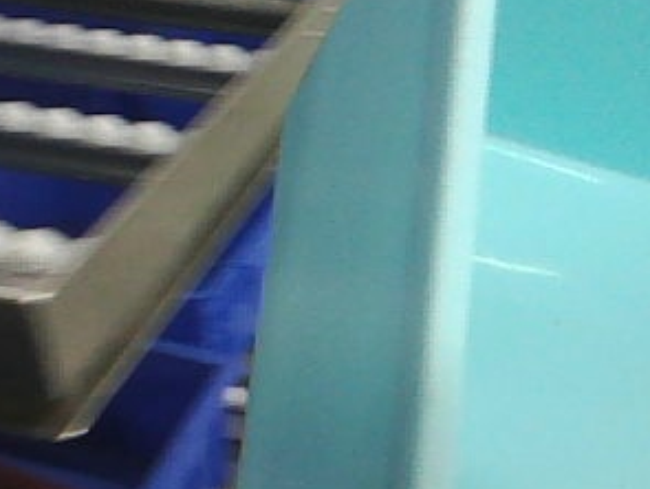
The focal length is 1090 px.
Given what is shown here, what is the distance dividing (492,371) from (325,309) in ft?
0.279

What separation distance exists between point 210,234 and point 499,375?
20.84 inches

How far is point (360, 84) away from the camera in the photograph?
5.72 inches

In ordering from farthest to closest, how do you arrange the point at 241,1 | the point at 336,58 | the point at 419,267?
the point at 241,1 > the point at 336,58 > the point at 419,267

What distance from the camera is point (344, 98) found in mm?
156

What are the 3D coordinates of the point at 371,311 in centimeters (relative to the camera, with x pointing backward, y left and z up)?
(-11.0, -0.5, -0.7)

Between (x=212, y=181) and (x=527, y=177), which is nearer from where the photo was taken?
(x=527, y=177)

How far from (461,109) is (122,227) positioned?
19.99 inches

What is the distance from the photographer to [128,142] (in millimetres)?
728

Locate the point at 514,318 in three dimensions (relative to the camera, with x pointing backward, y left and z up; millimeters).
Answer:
(-218, -38, -15)

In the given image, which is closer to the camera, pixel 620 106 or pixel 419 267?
pixel 419 267

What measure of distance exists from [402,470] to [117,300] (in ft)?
1.700

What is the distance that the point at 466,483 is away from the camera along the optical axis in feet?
0.679

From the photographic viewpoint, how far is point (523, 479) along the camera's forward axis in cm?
19.6

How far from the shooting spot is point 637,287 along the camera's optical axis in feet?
0.740

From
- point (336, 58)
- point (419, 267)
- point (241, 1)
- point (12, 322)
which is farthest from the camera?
point (241, 1)

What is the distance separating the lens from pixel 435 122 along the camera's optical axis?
99mm

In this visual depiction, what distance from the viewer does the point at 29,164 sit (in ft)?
2.329

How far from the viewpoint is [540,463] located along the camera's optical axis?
201 mm

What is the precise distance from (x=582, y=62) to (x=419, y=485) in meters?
0.139

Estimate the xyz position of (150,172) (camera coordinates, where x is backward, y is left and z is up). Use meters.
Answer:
(-0.655, 0.104, 0.043)

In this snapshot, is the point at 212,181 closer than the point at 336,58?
No

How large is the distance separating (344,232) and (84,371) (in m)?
0.465
